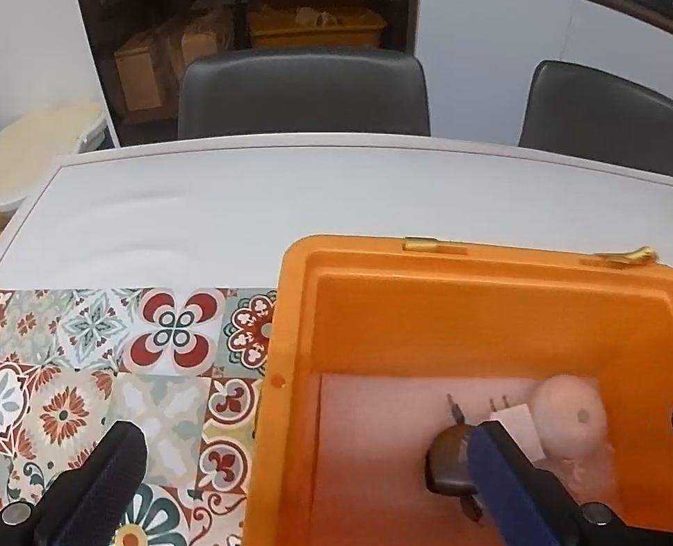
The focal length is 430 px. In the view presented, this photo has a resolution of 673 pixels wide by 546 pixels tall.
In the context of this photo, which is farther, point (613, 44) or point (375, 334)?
point (613, 44)

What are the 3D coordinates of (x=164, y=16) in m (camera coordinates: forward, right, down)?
(1.052, -0.499, -0.794)

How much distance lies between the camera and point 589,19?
807 mm

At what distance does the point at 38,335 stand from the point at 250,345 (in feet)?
0.78

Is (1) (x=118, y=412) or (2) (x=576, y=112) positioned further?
(2) (x=576, y=112)

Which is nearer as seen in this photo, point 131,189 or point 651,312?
point 651,312

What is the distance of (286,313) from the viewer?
0.22 meters

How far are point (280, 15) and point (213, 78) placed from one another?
68.8 centimetres

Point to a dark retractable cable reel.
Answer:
(450, 462)

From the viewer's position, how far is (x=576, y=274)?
0.813ft

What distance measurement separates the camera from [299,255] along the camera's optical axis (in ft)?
0.80

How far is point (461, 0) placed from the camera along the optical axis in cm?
81.2

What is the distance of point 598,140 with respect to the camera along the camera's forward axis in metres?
0.62

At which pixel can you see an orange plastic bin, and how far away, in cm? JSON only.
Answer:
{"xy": [298, 364], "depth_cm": 20.2}

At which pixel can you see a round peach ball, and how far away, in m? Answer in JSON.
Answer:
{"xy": [571, 413], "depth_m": 0.280}

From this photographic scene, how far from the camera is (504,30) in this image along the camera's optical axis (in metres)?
0.86

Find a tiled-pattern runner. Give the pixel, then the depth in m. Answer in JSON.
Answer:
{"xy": [89, 385], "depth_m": 0.335}

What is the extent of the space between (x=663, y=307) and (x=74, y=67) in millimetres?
1703

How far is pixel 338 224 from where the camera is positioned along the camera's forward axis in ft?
1.58

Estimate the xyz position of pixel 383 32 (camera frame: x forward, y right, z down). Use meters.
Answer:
(1.065, 0.141, -0.678)

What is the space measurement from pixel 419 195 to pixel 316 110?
0.22 meters
